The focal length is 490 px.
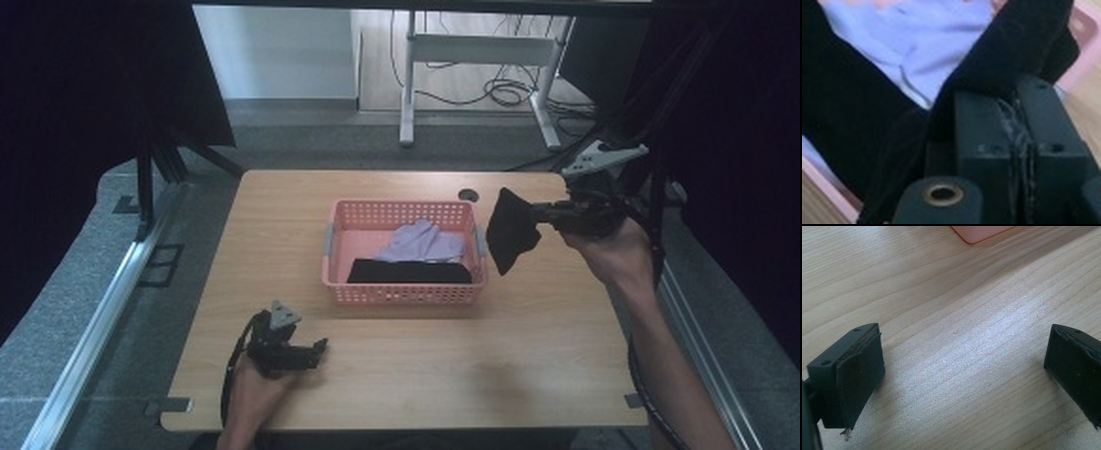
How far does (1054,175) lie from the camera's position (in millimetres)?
78

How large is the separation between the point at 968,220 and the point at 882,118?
0.30m

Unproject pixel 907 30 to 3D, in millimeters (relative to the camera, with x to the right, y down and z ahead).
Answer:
(-37, -69, 412)

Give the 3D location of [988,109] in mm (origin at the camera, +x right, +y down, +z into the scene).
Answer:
(7, -1, 96)

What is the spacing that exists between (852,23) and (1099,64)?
0.21 m

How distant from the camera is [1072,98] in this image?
39.7 cm

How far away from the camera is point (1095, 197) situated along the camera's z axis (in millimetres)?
70

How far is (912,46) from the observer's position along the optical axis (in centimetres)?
40.2

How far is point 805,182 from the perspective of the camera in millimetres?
362

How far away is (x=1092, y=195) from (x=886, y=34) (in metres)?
0.35

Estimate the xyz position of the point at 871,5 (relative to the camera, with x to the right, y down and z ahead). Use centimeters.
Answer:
(-7.0, -9.3, 42.7)

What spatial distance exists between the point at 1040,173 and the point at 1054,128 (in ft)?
0.04

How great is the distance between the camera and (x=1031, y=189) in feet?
0.26

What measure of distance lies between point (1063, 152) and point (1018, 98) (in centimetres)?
2.5

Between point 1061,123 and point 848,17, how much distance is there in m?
0.35

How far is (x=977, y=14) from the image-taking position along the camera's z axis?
0.40m

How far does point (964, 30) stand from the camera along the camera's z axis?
0.40 m

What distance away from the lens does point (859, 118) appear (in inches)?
14.13
